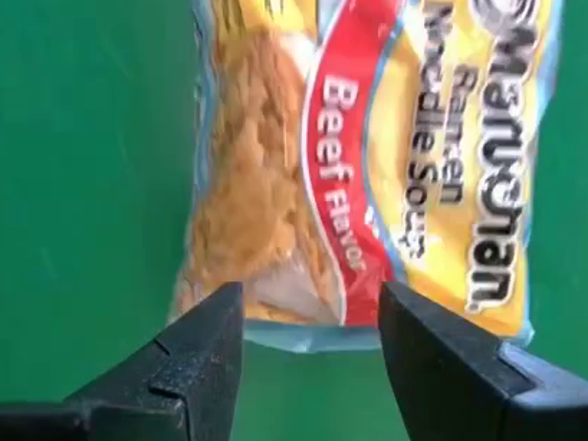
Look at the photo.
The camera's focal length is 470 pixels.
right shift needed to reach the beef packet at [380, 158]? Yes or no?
Yes.

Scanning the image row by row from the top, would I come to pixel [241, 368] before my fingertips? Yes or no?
No.

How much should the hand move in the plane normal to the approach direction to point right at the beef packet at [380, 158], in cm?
Right 1.7 cm and up 3.0 cm.

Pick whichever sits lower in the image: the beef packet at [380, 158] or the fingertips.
The fingertips.

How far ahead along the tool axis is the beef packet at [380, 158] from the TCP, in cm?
Approx. 2.7 cm.

